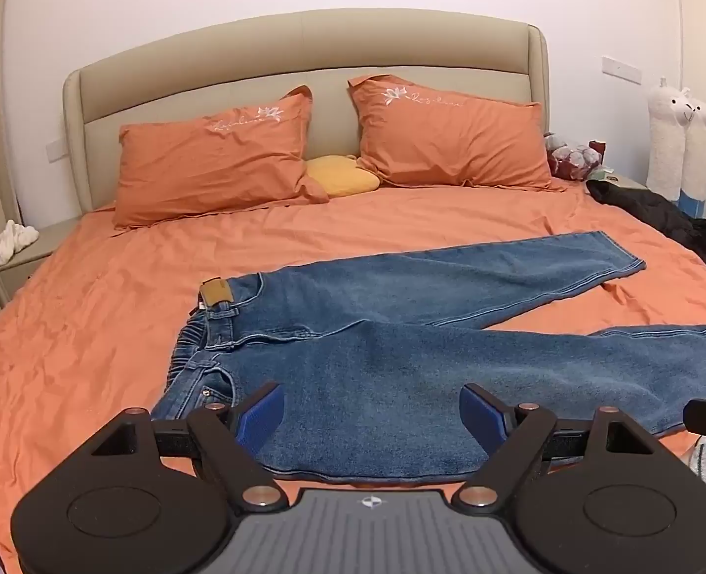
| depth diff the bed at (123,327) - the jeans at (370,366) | 108 mm |
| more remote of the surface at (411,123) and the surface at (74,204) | the surface at (74,204) |
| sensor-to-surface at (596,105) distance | 1323 mm |
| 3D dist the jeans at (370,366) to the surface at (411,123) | 864 mm |
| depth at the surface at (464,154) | 1037 mm |
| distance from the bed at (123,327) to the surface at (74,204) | 1191 mm |
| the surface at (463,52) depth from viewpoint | 1138 mm |
